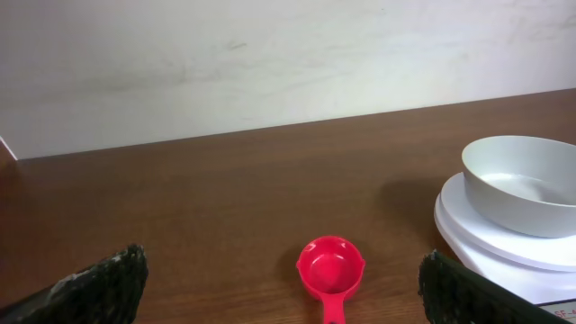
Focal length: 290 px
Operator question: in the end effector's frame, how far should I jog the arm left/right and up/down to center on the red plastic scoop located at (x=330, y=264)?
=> Aligning the claw with the red plastic scoop located at (x=330, y=264) in gripper coordinates takes 1.6in to the right and 5.6in down.
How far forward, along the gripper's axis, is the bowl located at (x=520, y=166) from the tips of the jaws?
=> The bowl located at (x=520, y=166) is 8.3in ahead.
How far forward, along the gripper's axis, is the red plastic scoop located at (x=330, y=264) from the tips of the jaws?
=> The red plastic scoop located at (x=330, y=264) is 5.6in ahead.
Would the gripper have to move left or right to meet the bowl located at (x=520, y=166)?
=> Right!
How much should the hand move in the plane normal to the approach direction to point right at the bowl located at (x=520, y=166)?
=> Aligning the claw with the bowl located at (x=520, y=166) in the gripper frame takes 10.0in to the right and 2.8in down.
